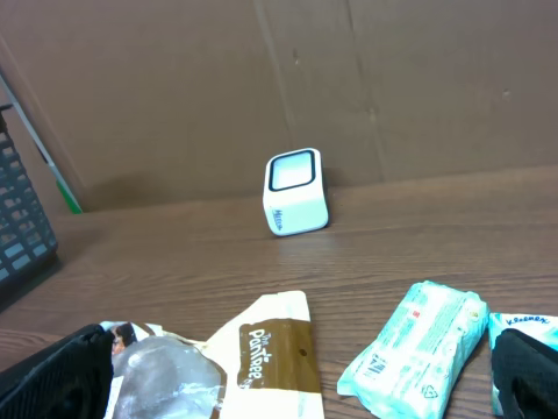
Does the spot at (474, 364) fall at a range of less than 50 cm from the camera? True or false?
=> True.
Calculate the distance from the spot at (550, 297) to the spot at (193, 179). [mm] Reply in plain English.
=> The vector from the spot at (550, 297) to the spot at (193, 179) has a length of 704 mm.
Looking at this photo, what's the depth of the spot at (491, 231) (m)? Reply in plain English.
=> The distance from the camera to the spot at (491, 231) is 0.415 m.
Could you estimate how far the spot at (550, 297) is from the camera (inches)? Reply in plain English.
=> In camera coordinates, the spot at (550, 297) has a depth of 12.0 in.
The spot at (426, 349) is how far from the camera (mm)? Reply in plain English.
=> The spot at (426, 349) lies at roughly 274 mm from the camera.
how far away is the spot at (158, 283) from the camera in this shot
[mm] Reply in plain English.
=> Measured from the camera, the spot at (158, 283) is 546 mm away.
